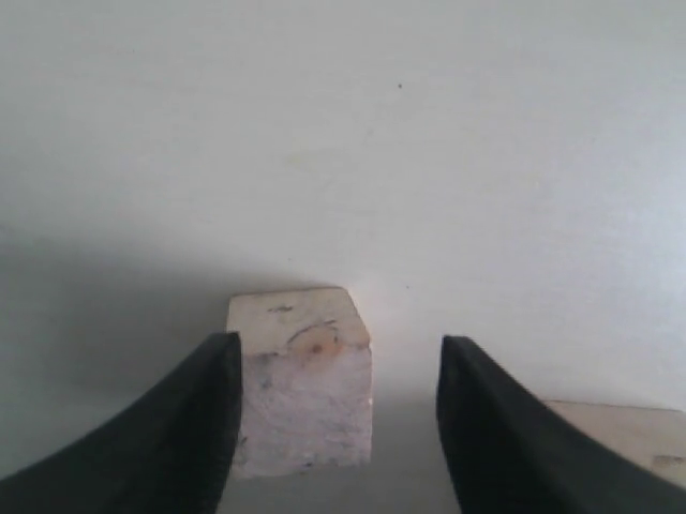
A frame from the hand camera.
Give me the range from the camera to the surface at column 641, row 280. 197 mm.
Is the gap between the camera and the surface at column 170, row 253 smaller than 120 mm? No.
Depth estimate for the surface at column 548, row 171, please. 179 mm.
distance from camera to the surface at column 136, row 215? 159 mm.
